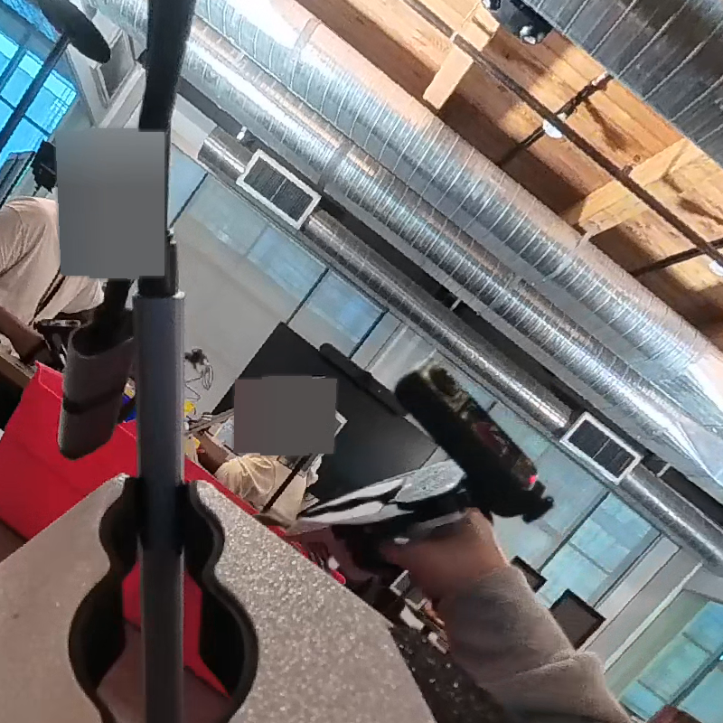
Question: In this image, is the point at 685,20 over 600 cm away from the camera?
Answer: No.

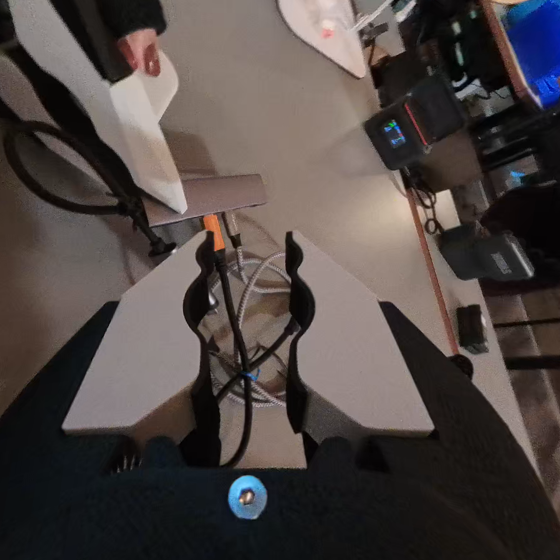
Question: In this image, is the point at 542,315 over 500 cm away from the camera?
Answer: No.

